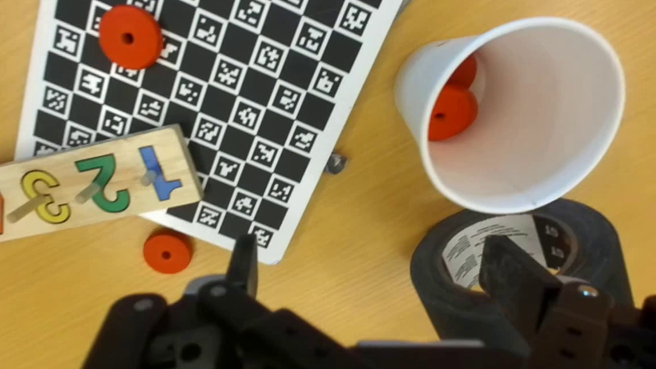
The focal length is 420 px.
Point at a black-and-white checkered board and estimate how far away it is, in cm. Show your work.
Position in the image: (256, 78)
Endpoints: (39, 13), (343, 125)
Size in pixels = √((343 − 39)² + (125 − 13)²) = 324 px
Physical size ≈ 19.9 cm
Distance = focal length × physical size ÷ size in pixels = 420 × 19.9 ÷ 324 = 25.8 cm
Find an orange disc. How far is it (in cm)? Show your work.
Position in the image: (131, 39)
Endpoints: (99, 25), (160, 49)
Size in pixels = √((160 − 99)² + (49 − 25)²) = 66 px
Physical size ≈ 3.7 cm
Distance = focal length × physical size ÷ size in pixels = 420 × 3.7 ÷ 66 = 23.5 cm
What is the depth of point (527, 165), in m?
0.22
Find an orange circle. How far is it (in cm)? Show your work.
Position in the image: (167, 246)
Endpoints: (143, 249), (191, 256)
Size in pixels = √((191 − 143)² + (256 − 249)²) = 49 px
Physical size ≈ 3.7 cm
Distance = focal length × physical size ÷ size in pixels = 420 × 3.7 ÷ 49 = 31.7 cm
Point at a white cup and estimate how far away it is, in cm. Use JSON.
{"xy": [548, 87], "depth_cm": 22.3}
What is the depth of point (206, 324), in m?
0.11
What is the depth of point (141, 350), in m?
0.09
